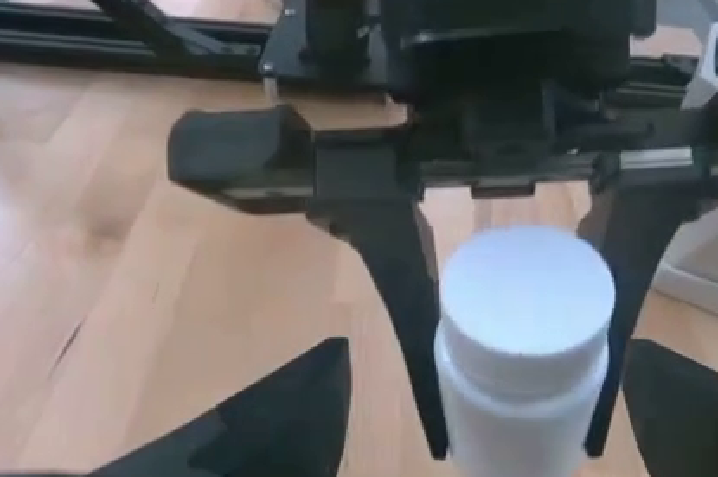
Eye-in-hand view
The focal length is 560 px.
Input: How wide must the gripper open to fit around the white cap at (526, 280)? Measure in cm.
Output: About 3.4 cm.
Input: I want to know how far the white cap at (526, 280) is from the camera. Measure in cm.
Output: It's about 11.9 cm away.
